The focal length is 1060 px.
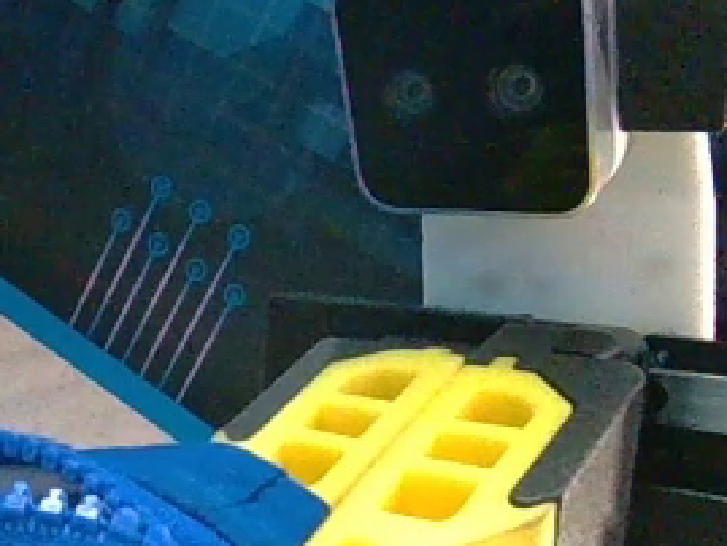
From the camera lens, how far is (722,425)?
0.173 m

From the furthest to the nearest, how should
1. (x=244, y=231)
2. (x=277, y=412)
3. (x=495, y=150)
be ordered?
1. (x=244, y=231)
2. (x=495, y=150)
3. (x=277, y=412)

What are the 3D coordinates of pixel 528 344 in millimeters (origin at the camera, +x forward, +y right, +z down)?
(174, 26, 12)

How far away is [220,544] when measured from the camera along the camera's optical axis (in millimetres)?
107

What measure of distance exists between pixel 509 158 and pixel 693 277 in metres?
0.036

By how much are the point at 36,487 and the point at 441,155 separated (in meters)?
0.103

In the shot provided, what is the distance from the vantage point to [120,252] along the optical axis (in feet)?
2.646

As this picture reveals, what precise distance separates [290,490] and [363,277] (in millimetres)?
622

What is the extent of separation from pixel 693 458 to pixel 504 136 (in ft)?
0.195

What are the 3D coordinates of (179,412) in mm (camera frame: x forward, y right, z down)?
(790, -140, 106)

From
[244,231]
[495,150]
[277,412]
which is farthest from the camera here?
[244,231]

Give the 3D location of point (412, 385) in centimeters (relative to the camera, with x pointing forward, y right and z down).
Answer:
(16.1, 0.7, 1.7)

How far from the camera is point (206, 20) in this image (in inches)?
30.51

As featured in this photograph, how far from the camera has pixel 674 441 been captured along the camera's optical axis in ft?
0.580

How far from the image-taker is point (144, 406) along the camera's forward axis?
775mm

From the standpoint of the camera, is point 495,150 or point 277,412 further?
point 495,150

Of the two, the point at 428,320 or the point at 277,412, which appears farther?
the point at 428,320

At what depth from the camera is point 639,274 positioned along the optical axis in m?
0.185

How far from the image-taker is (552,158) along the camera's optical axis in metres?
0.174

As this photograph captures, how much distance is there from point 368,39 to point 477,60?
0.019 metres

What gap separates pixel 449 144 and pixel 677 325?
48 millimetres

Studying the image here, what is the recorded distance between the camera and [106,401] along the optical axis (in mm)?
719
